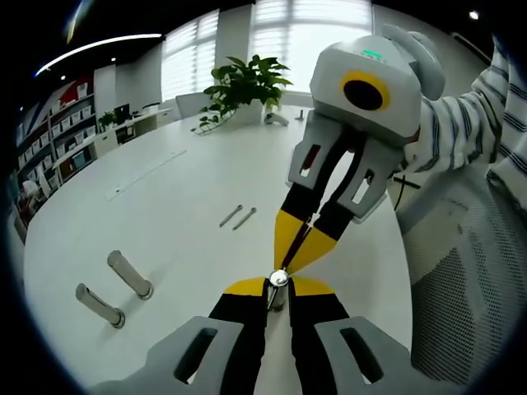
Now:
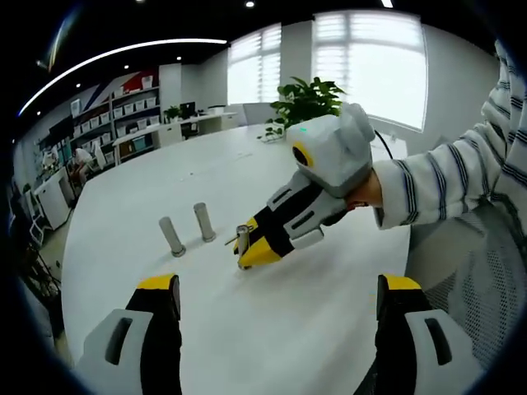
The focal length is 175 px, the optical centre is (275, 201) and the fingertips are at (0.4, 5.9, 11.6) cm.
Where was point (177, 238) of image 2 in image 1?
[106, 306]
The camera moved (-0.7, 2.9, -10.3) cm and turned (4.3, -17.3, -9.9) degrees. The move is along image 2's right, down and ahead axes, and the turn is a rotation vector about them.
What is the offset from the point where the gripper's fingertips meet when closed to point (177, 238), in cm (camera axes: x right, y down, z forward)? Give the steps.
In image 1: (106, 306)
Lens distortion: too large to triangulate
Estimated depth ~ 23.1 cm
Right of the camera ~ -14.7 cm
Down from the camera ~ 5.7 cm
Offset = (right, down, depth) - fingertips = (-14.7, 5.7, 23.1) - (0.4, 5.9, 11.6) = (-15.1, -0.2, 11.5) cm
Between the fingers? no
